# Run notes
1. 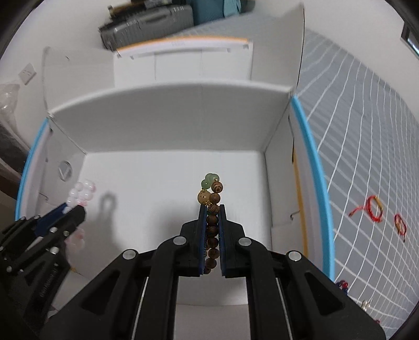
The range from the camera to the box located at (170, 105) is 6.3 inches.
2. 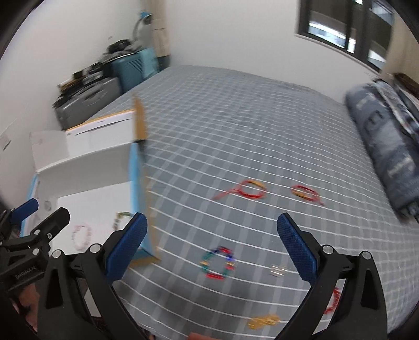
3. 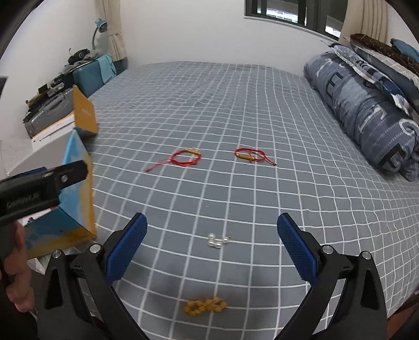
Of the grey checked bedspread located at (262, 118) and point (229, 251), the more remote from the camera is the grey checked bedspread located at (262, 118).
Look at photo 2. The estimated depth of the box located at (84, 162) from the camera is 11.6 inches.
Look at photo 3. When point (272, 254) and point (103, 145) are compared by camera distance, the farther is point (103, 145).
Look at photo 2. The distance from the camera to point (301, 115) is 28.4 inches.
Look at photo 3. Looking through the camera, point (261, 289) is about 7.4 inches away.
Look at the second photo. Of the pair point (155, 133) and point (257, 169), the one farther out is point (155, 133).
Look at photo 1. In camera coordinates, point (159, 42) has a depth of 10.8 inches.
